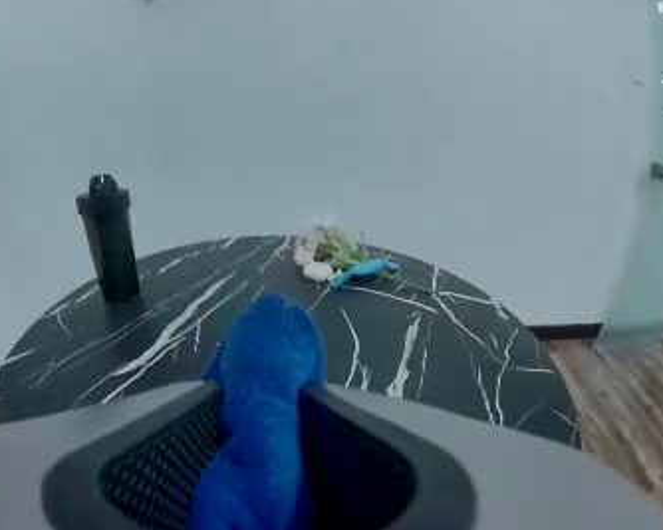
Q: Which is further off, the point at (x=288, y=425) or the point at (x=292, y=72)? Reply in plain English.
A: the point at (x=292, y=72)
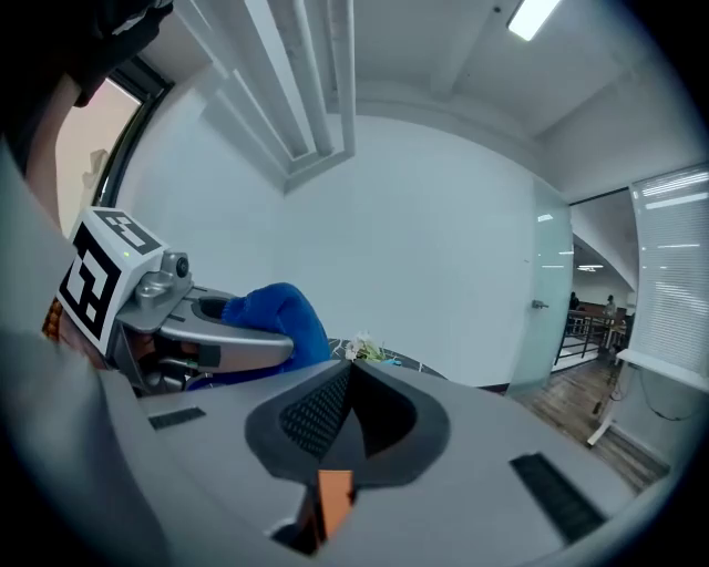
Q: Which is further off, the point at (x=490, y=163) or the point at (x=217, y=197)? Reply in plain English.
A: the point at (x=490, y=163)
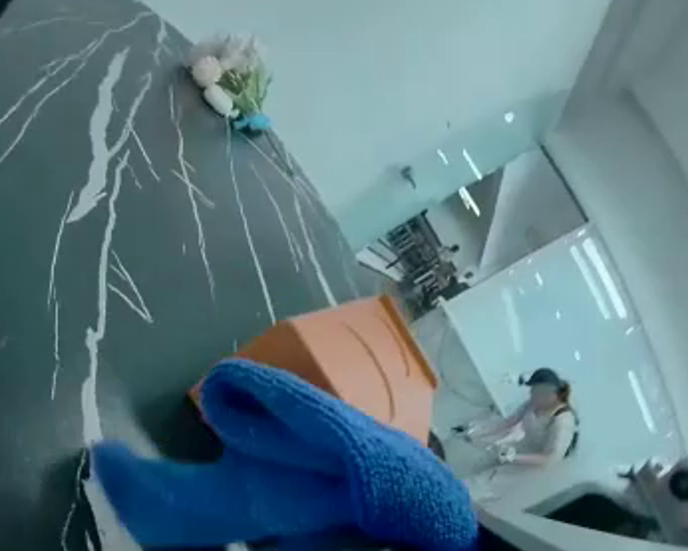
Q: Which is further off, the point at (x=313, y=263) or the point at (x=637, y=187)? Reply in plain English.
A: the point at (x=637, y=187)
